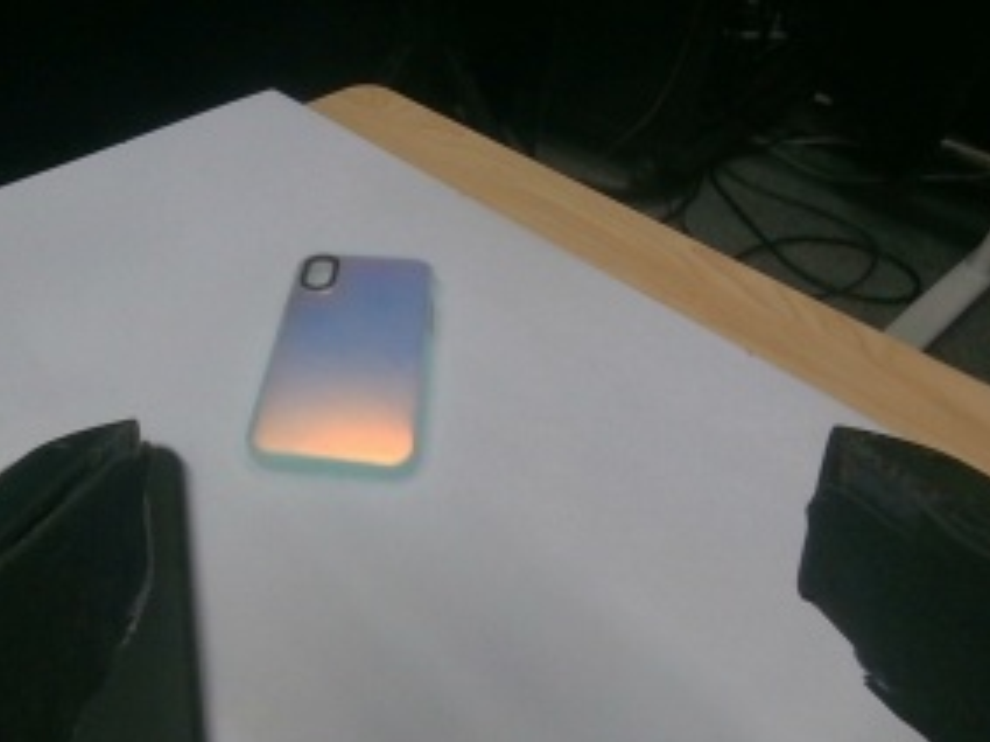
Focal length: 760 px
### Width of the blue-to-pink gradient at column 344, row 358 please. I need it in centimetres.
About 8 cm.

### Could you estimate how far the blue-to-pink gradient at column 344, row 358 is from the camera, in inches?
Looks like 14 in.

